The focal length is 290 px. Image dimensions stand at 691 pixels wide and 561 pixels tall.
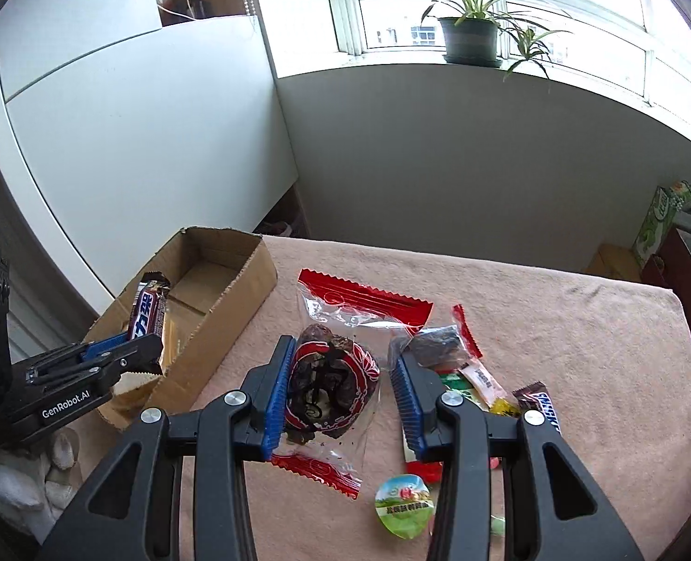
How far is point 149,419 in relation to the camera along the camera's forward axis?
59 millimetres

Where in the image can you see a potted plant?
[470,35]

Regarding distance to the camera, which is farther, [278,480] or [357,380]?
[278,480]

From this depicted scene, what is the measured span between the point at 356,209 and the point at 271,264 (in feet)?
1.904

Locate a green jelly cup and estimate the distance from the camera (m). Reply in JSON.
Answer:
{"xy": [403, 503], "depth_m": 0.150}

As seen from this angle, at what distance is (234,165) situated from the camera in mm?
566

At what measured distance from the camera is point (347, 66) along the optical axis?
0.546m

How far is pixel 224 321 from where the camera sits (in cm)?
26.2

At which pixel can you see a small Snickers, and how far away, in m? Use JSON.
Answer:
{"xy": [540, 403], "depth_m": 0.174}

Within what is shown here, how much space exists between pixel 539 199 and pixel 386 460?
73.8 centimetres

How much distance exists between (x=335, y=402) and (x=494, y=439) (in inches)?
2.13

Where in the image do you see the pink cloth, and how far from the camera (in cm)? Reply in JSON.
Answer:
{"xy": [547, 313], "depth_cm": 25.1}

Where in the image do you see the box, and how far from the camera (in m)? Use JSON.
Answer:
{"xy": [227, 294], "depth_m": 0.256}

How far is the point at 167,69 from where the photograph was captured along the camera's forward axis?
0.326 meters

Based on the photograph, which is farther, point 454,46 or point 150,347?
point 454,46

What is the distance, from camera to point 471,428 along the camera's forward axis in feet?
0.208

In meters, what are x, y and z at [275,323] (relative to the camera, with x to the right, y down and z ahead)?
(-0.076, 0.047, 0.302)

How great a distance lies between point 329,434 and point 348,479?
23mm

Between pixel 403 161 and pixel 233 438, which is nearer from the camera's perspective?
pixel 233 438

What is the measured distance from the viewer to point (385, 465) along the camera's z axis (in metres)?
0.188

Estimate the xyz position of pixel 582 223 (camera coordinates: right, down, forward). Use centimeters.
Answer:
(68.5, -15.7, 60.1)

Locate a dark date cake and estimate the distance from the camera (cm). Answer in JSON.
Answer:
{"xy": [334, 387], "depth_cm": 9.4}

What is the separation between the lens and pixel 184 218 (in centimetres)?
46.6
